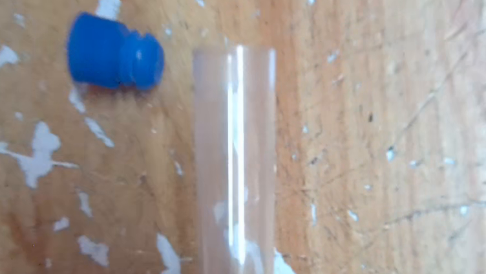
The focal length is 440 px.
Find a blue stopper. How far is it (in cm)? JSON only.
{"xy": [116, 58], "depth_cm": 10.7}
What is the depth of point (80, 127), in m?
0.121
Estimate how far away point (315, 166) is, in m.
0.111
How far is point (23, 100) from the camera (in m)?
0.123
